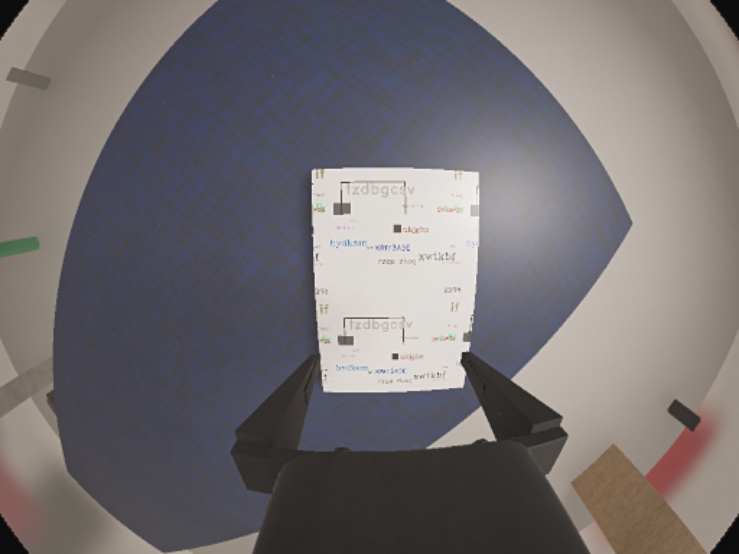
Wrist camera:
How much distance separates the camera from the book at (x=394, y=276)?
8.6 inches
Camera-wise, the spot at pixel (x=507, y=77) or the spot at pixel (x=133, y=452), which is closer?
the spot at pixel (x=507, y=77)
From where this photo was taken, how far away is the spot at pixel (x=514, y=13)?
27.6 inches
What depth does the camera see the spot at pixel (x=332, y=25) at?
7.3 inches
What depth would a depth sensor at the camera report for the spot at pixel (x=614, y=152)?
32.6 inches
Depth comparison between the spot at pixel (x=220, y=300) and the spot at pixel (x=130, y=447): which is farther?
the spot at pixel (x=130, y=447)
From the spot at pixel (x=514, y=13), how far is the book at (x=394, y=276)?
57.3 inches
